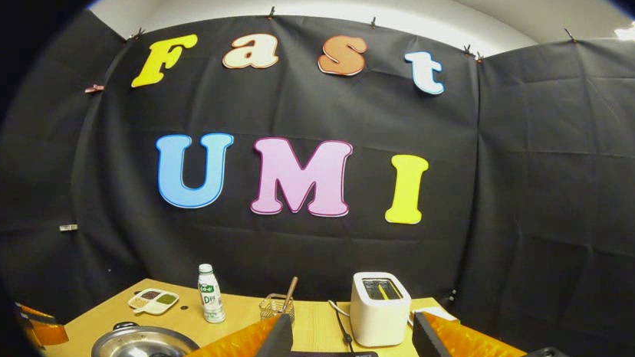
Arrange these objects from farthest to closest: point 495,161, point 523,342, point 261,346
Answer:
point 495,161 → point 523,342 → point 261,346

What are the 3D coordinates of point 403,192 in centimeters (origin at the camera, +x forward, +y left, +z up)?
(104.1, -38.3, -6.7)

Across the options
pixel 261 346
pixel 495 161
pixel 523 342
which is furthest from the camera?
pixel 495 161

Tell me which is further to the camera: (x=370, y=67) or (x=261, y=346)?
(x=370, y=67)

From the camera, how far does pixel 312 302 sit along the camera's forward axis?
2.518 ft

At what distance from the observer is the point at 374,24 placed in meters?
1.14

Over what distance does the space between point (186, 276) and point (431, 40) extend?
2.00 metres

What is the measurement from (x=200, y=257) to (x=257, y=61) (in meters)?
1.01

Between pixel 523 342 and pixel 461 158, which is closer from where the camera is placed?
pixel 523 342

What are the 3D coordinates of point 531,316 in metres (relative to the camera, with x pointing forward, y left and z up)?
(0.554, -0.872, -0.627)

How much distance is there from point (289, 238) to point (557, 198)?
1.17 m

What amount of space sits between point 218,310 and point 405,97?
4.177 ft

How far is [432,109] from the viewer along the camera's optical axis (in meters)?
1.13

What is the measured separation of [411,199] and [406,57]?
889 mm

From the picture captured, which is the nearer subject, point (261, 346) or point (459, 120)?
point (261, 346)

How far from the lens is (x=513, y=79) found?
3.142 feet

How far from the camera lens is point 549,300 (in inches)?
20.10

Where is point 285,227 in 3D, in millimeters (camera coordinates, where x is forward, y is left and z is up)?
(966, 131, -219)

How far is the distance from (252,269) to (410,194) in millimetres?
787

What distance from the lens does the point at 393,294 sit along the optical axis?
1.790ft

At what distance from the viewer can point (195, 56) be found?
0.95 m

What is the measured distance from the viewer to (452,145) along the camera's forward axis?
1133 millimetres

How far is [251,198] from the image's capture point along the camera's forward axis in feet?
3.14
